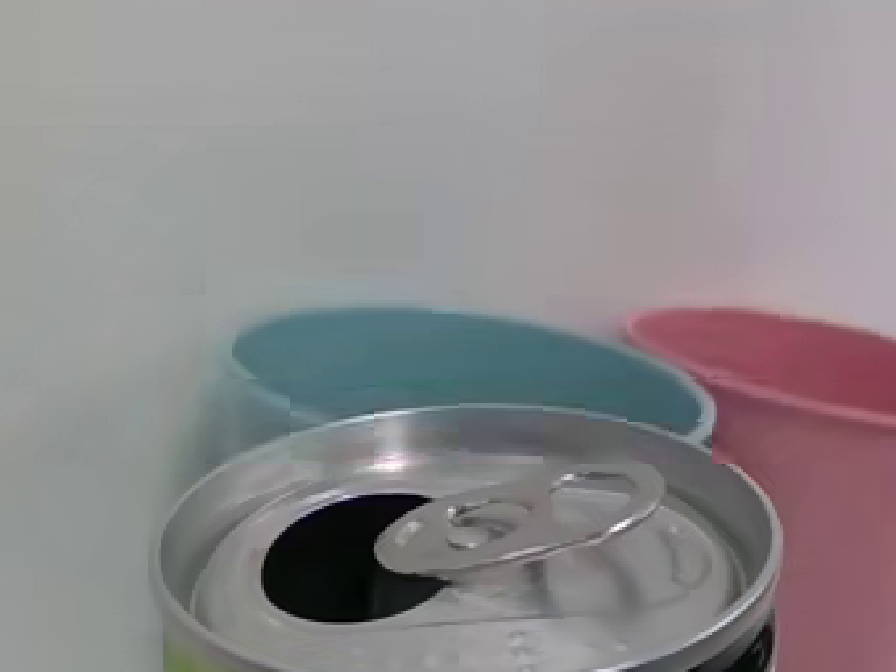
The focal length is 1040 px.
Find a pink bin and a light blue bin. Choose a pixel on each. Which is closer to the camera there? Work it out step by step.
Pink bin: pixel (876, 478), depth ≈ 37.9 cm
Light blue bin: pixel (512, 362), depth ≈ 42.6 cm
Depths: 37.9 < 42.6
Closer to the camera: pink bin
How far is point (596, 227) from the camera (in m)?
0.456
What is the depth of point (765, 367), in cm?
51.5
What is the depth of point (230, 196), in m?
0.375
